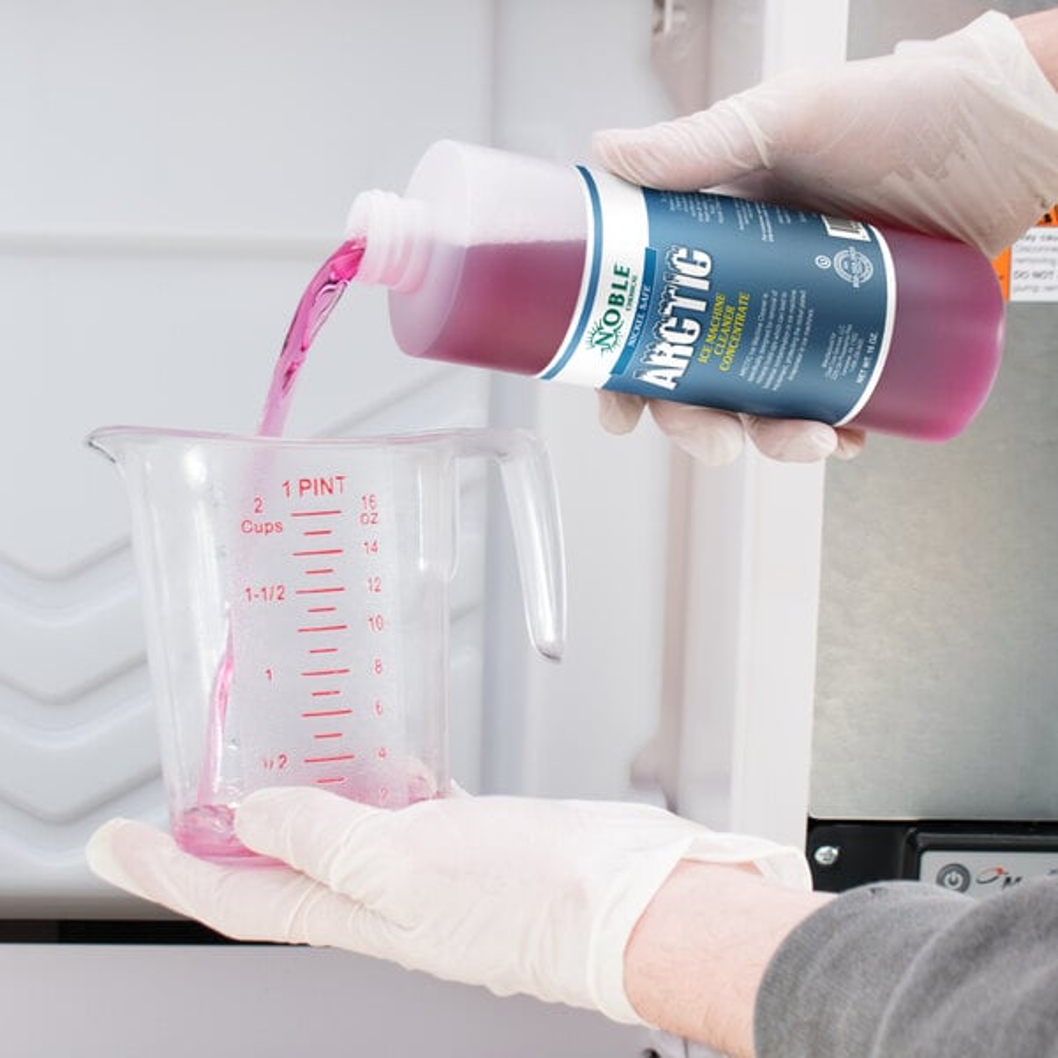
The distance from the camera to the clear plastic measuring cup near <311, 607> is 25 in.
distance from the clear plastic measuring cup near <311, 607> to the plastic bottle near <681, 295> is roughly 5 in
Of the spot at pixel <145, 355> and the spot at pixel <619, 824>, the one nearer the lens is the spot at pixel <619, 824>.
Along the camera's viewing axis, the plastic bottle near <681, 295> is 25 in out.
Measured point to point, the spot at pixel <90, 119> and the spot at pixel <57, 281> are 2 in apart.
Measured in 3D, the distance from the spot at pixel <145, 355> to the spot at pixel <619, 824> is 12 in.
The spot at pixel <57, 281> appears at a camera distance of 32 in.
